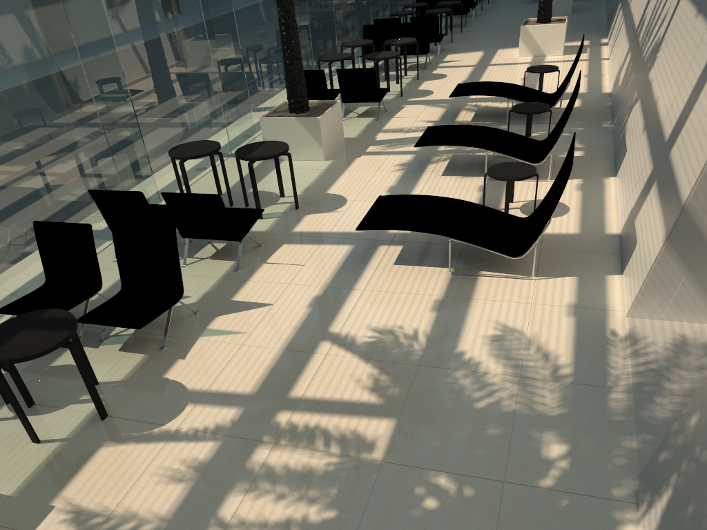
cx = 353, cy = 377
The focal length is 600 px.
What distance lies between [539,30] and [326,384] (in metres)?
12.7

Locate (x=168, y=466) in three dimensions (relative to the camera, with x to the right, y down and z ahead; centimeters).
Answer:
(-133, 64, 432)

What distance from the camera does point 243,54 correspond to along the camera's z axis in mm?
9989

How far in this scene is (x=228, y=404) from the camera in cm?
481

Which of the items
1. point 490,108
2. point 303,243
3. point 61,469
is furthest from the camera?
point 490,108

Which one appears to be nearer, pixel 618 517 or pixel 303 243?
pixel 618 517

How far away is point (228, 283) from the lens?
21.1 feet

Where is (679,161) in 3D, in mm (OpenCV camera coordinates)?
(2756, -1822, 5097)

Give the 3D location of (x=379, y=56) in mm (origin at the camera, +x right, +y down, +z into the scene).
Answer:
(500, -6185, 11628)

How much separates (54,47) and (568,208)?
5983mm

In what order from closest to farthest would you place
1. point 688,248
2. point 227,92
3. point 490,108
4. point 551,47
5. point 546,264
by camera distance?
point 688,248 < point 546,264 < point 227,92 < point 490,108 < point 551,47

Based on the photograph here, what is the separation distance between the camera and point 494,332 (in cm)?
529

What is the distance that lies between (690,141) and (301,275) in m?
3.74

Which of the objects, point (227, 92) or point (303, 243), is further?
point (227, 92)

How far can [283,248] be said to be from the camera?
23.0 ft

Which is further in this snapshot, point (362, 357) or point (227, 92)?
point (227, 92)

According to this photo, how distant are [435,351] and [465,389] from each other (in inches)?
22.2

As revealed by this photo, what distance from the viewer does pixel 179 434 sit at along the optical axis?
15.0 feet

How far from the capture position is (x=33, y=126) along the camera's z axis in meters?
6.23

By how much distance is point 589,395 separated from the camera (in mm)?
4532

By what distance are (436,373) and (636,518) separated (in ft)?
6.12

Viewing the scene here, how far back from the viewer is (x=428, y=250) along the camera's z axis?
6.65 meters

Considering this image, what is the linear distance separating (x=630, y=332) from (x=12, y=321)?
196 inches
